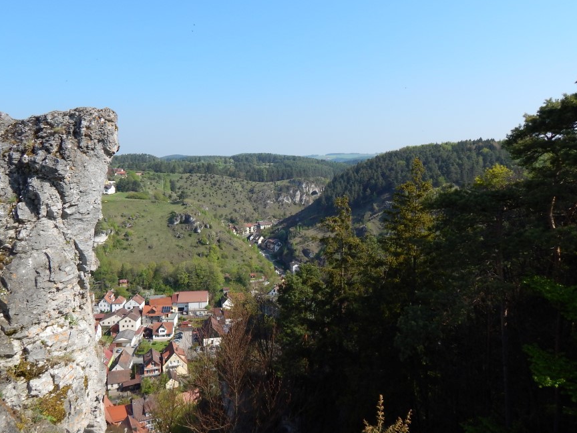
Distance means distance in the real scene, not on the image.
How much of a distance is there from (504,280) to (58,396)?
1012 centimetres

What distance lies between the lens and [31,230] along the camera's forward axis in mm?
5864

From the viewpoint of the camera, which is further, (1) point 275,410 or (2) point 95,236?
(1) point 275,410

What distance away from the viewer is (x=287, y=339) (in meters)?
16.9

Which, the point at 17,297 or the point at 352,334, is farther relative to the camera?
the point at 352,334

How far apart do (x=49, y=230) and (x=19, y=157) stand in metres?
1.42

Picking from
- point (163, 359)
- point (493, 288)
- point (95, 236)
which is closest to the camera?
point (95, 236)

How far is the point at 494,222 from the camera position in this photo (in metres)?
10.2

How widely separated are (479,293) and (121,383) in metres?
39.8

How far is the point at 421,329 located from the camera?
9.74 metres

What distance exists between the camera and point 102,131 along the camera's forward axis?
21.6ft

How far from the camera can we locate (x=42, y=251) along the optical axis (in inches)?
231

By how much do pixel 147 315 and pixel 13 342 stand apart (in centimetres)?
6473

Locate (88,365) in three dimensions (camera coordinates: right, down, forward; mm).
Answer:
(-3597, 2668, 6383)

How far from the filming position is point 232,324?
62.2ft

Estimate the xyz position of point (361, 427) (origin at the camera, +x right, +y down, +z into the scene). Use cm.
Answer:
(244, 710, 1243)

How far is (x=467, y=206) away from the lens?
9.94 m

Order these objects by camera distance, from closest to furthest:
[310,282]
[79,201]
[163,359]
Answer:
[79,201], [310,282], [163,359]

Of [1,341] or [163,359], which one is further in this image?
[163,359]

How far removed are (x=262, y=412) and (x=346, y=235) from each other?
8.04 m

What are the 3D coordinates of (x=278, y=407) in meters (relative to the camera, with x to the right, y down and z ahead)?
(-0.40, 7.54, 14.40)

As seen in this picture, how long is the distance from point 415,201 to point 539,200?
4.23 meters

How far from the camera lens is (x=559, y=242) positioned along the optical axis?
840 cm
